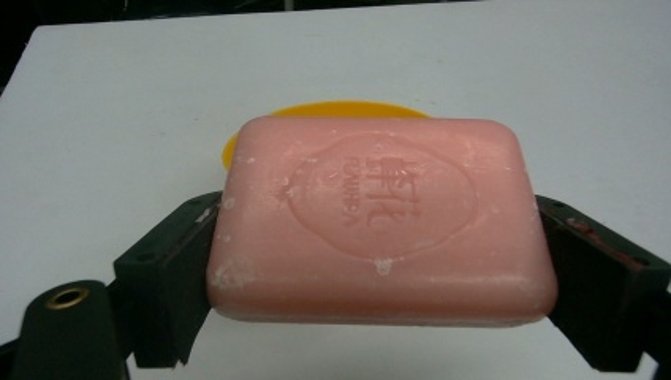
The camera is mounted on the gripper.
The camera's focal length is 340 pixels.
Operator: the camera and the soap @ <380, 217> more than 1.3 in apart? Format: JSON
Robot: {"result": true}
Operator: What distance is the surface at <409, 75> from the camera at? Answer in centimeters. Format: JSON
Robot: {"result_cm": 32.2}
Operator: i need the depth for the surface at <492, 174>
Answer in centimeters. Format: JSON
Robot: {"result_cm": 8.1}
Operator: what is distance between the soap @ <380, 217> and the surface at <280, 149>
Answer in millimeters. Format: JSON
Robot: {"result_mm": 30}
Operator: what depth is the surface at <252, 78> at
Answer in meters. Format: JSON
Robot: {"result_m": 0.304}
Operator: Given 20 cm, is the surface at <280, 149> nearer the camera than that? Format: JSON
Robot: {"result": true}
